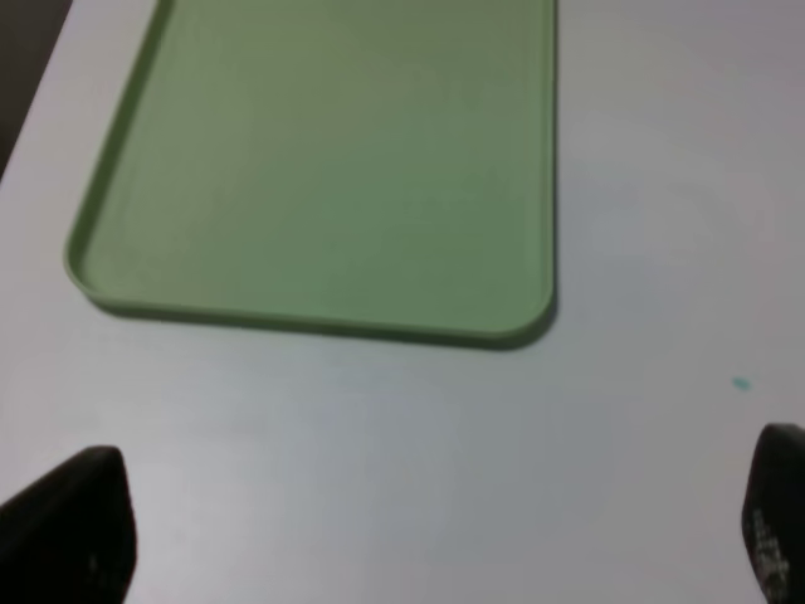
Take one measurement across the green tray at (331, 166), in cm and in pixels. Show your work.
Actual size ≈ 27.2 cm
Edges: (96, 171), (553, 173)
Size in pixels = sqrt((553 - 96)^2 + (173 - 171)^2) = 457 px
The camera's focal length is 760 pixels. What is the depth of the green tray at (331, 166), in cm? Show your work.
Depth = focal length * actual size / size in pixels = 760 * 27.2 / 457 = 45.2 cm
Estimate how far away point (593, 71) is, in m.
0.506
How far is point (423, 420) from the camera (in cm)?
38.4
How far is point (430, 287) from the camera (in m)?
0.421
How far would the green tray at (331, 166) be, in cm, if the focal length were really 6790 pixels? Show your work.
Depth = focal length * actual size / size in pixels = 6790 * 27.2 / 457 = 404.1 cm
